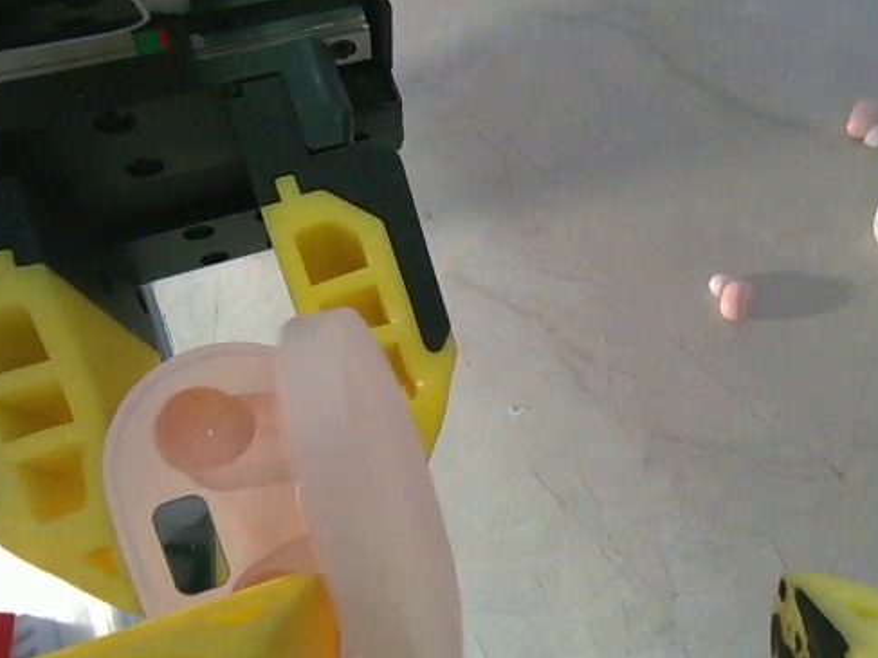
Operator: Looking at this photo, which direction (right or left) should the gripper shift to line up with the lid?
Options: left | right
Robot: left
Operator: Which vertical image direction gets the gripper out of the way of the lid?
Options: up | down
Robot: down
